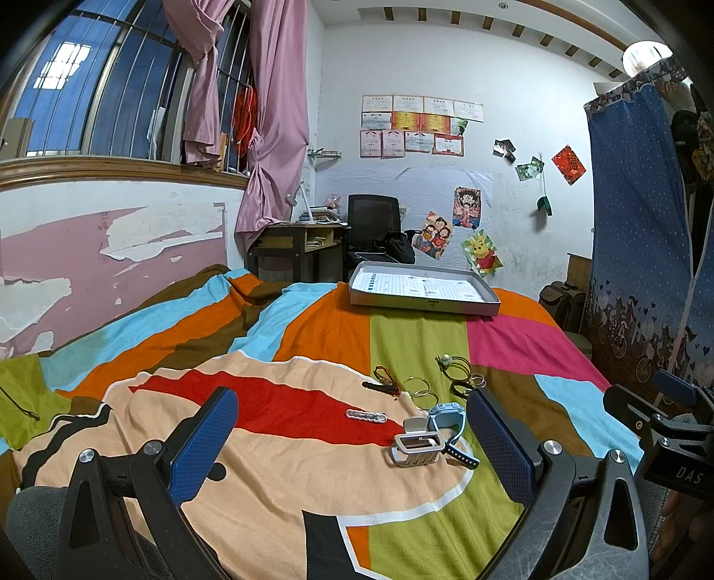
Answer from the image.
What distance is pixel [213, 221] from the camera at? (Unit: millimetres)
1165 millimetres
What distance is pixel [564, 228] from the camera at? (Unit: millimetres)
1943 millimetres
What distance is pixel [226, 283] from the camera at? (Unit: millimetres)
1087 millimetres
What distance is pixel [541, 220] from the camera at? (Unit: millimetres)
1998 millimetres
What distance is pixel [479, 269] from the camera at? (Unit: millimetres)
2278 millimetres
What distance is pixel [160, 431] from the camera at? (Unit: millimetres)
273 millimetres
So how far away from us is pixel [227, 91] in this picture? (Unit: millimetres)
1028 millimetres
